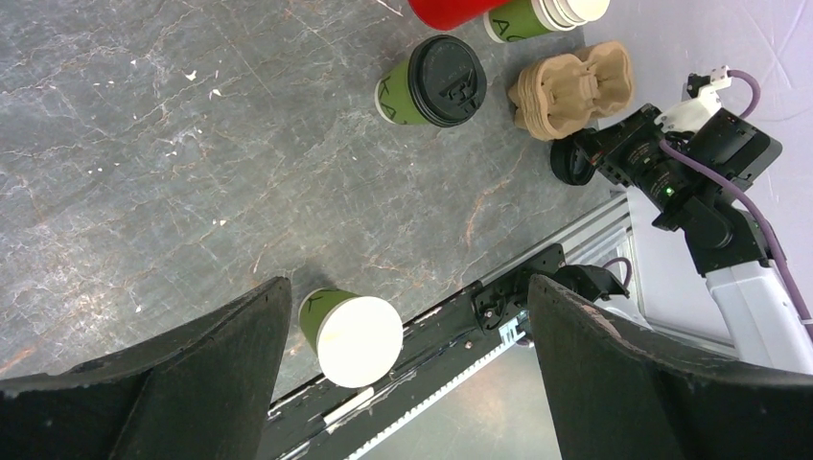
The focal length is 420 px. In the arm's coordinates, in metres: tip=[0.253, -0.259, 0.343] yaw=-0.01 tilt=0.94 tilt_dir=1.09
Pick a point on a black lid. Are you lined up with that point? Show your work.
Black lid: at (447, 74)
Where the gripper would land, going straight down: (241, 229)
Error right in the picture ~ 0.175 m
Error up in the picture ~ 0.154 m
Picture right, in the arm's axes = (cos(yaw), sin(yaw)) = (cos(-0.01), sin(-0.01)) = (1.000, -0.010)
Picture up, in the arm's axes = (-sin(yaw), cos(yaw)) = (0.010, 1.000)
Move = error right * picture right + error up * picture up = 0.175 * (1.000, -0.010) + 0.154 * (0.010, 1.000) = (0.177, 0.152) m
New position = tip + move = (0.253, -0.259) + (0.177, 0.152) = (0.430, -0.107) m
Distance to move = sqrt(0.177**2 + 0.152**2) = 0.233 m
Lined up (within 0.02 m)? 0.233 >= 0.02, so no
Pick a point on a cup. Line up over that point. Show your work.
Cup: at (351, 328)
Where the gripper would land, going straight down: (241, 229)
Error right in the picture ~ 0.076 m
Error up in the picture ~ -0.090 m
Picture right, in the arm's axes = (cos(yaw), sin(yaw)) = (cos(-0.01), sin(-0.01)) = (1.000, -0.010)
Picture up, in the arm's axes = (-sin(yaw), cos(yaw)) = (0.010, 1.000)
Move = error right * picture right + error up * picture up = 0.076 * (1.000, -0.010) + (-0.090) * (0.010, 1.000) = (0.075, -0.091) m
New position = tip + move = (0.253, -0.259) + (0.075, -0.091) = (0.328, -0.350) m
Distance to move = sqrt(0.075**2 + (-0.091)**2) = 0.118 m
Lined up to begin with (within 0.02 m)? 0.118 >= 0.02, so no
